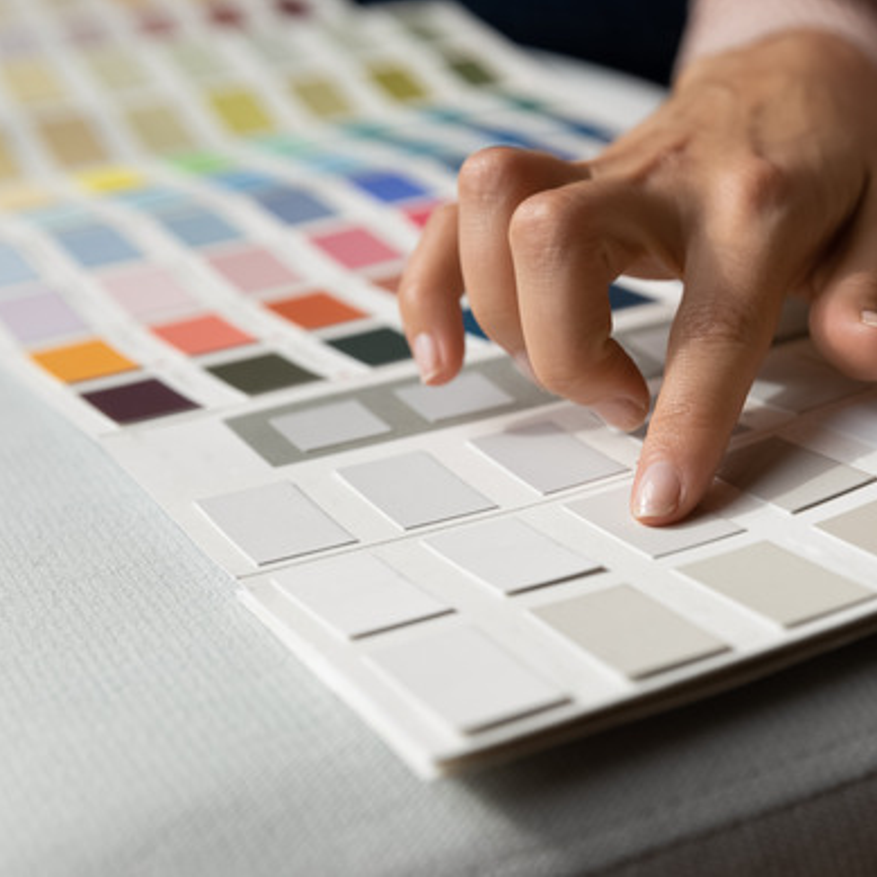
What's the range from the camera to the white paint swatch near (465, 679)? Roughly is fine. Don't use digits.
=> three hundred nineteen millimetres
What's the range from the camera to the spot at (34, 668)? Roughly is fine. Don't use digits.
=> three hundred forty-four millimetres
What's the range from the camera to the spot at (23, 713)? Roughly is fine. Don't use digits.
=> three hundred thirty-five millimetres
